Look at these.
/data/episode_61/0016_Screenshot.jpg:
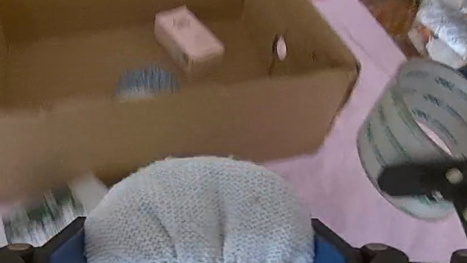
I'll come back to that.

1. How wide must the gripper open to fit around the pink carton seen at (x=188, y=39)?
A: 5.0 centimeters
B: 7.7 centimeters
A
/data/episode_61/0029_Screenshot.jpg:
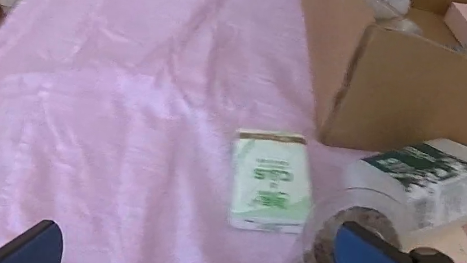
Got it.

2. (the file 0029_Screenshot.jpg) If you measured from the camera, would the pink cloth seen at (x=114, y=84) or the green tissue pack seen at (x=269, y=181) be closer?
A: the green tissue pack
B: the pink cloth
A
